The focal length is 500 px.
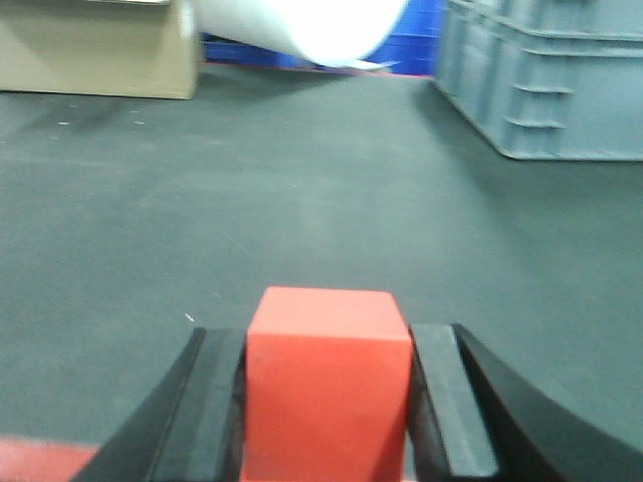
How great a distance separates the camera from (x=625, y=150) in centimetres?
91.8

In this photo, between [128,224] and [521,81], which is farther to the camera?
[521,81]

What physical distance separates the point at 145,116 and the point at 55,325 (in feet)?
2.081

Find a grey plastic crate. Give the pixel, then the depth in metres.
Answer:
(548, 75), 0.847 metres

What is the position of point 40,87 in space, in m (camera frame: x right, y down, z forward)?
(-0.629, -0.305, 1.122)

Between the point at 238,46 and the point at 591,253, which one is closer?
the point at 591,253

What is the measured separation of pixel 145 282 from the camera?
0.573m

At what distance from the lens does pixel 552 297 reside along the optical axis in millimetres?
582

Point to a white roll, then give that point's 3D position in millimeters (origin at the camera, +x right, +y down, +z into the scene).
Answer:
(302, 24), at (-45, -462, 1156)

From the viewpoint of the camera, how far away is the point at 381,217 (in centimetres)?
73.0

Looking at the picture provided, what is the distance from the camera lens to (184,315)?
52.7 centimetres

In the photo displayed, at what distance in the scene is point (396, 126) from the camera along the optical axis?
106.5cm

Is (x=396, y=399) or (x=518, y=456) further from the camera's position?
(x=396, y=399)

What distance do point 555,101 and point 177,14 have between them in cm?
77.2

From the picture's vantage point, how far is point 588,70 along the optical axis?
2.764ft

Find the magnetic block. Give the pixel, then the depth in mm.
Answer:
(327, 393), 94 mm

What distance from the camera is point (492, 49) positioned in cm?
99.0

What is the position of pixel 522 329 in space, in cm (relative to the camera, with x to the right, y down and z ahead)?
(21.3, 11.2, 53.3)

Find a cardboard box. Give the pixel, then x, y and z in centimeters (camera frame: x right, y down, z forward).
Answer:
(95, 55), at (-49.3, -36.8, 109.4)

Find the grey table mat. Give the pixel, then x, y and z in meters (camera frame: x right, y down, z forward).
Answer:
(302, 201), at (-0.030, -0.035, 0.765)

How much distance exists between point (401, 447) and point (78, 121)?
106.2 centimetres

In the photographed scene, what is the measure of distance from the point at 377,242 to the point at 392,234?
0.032m
